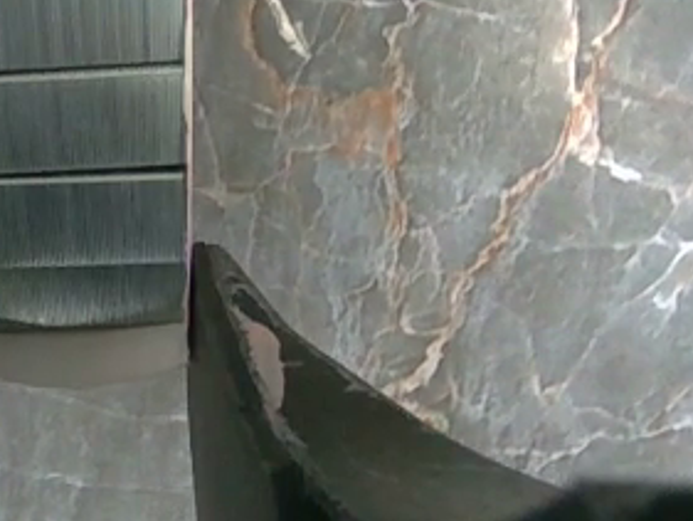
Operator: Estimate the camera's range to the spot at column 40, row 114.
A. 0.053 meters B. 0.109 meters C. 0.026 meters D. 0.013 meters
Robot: B. 0.109 meters
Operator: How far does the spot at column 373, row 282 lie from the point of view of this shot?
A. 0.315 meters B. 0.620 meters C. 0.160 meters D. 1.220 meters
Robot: C. 0.160 meters
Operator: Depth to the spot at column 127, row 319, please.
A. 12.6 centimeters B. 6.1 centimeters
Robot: A. 12.6 centimeters
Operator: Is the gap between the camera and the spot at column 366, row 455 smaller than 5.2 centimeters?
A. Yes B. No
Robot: B. No
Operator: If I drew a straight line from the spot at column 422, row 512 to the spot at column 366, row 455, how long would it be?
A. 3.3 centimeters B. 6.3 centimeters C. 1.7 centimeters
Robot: C. 1.7 centimeters
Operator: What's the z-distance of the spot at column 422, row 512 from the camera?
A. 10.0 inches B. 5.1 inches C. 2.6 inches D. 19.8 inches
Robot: C. 2.6 inches
